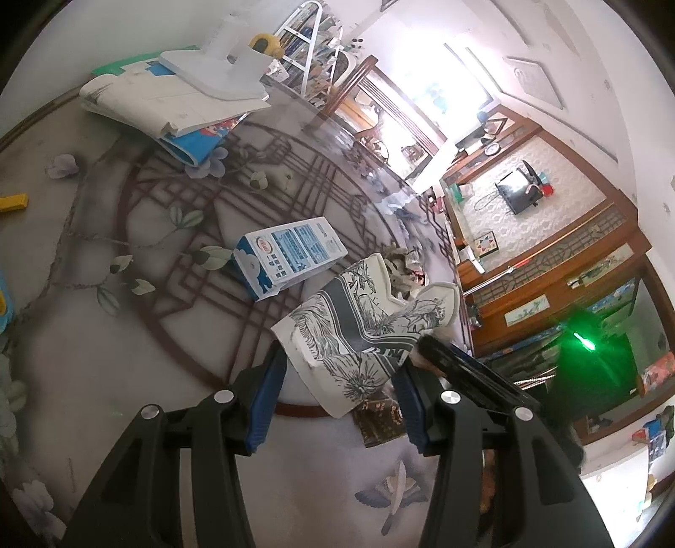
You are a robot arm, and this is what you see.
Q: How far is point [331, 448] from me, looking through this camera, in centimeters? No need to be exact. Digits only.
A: 20
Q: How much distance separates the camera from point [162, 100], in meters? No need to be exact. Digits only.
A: 0.20
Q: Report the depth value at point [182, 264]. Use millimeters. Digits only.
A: 189
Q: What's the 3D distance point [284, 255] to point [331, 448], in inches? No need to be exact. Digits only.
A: 7
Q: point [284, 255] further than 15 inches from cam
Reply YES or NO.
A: NO
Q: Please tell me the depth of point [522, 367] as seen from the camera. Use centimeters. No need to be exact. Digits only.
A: 231
